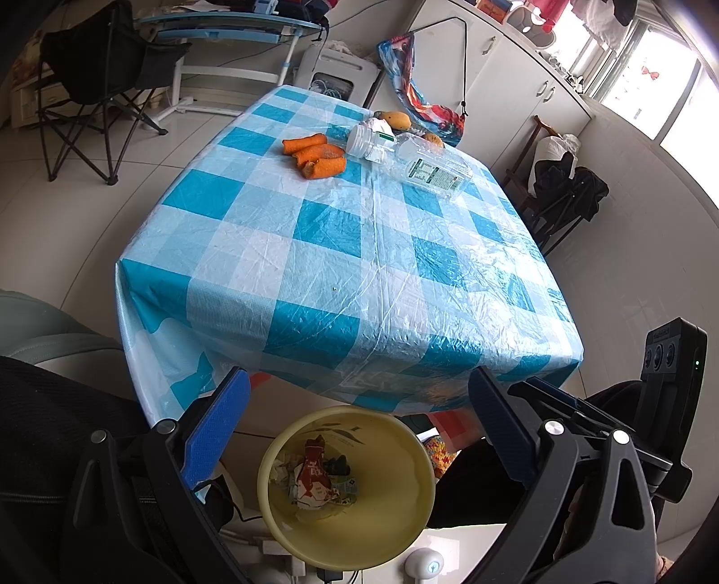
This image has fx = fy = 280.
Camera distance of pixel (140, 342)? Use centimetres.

14.7cm

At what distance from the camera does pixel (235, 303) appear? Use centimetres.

15.3cm

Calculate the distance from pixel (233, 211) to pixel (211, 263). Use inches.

2.2in

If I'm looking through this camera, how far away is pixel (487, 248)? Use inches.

12.4in

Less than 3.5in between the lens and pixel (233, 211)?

no

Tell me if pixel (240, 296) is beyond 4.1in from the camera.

yes

